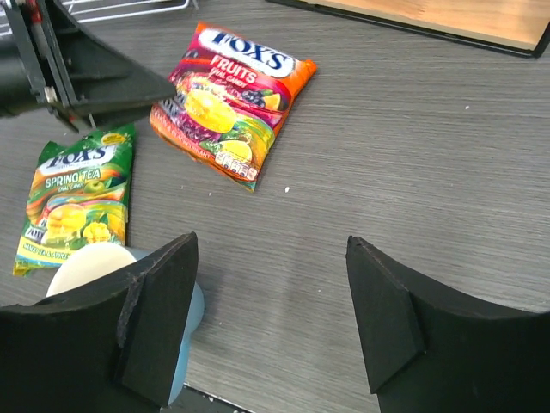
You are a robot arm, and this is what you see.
How far away does the surface at (64,32) sit from the point where this was shot, in centimeters?

25.8

How far away does the blue handle at (196,311) sit from the point where this was shot, in centimeters?

28.5

How far away does the yellow-green bag at (77,194) sit from the point where this was shot, in centimeters?

35.5

How far away does the surface at (168,58) sit from the point where this was shot, in centimeters?

41.3

How far away does the surface at (204,320) sit from the point where this was shot, in centimeters?

30.1

How far away does the surface at (473,268) sit from the point where this was shot, in centimeters?

25.1

